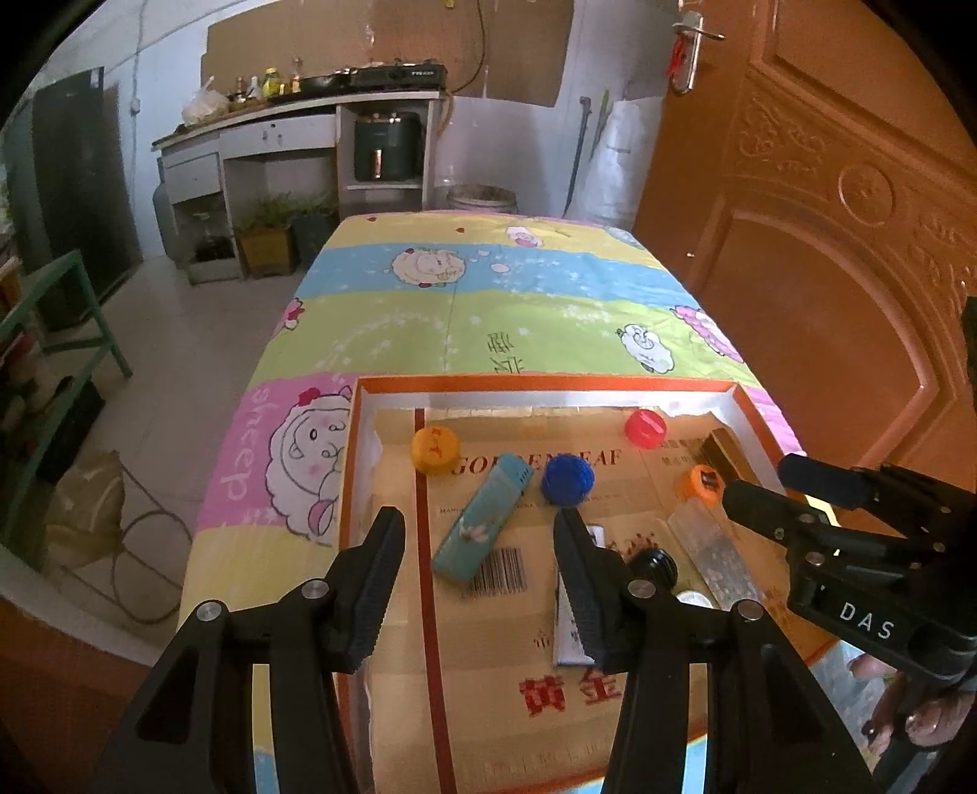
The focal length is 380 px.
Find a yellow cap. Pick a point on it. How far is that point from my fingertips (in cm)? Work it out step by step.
Where the fingertips would meet: pixel (482, 516), depth ≈ 13.1 cm
Yellow cap: pixel (435, 447), depth ≈ 21.7 cm
Ahead = object depth - fingertip depth = 21.7 - 13.1 = 8.6 cm
Right of the fingertips ≈ -2.7 cm
Down from the fingertips ≈ -1.7 cm
Distance = √(ahead² + right² + down²) = √(8.6² + (-2.7)² + (-1.7)²) = 9.2 cm
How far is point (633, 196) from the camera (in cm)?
105.3
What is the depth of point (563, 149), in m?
1.45
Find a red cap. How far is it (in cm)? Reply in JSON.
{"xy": [646, 428], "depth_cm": 24.6}
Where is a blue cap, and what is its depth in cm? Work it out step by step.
Location: (568, 475)
Opposite edges: (543, 473), (591, 489)
Size in the image = √((591 - 543)² + (489 - 473)²) = 51 px
Physical size ≈ 3.0 cm
Distance = focal length × physical size / size in the image = 380 × 3.0 / 51 = 22.4 cm
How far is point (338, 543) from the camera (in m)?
0.15
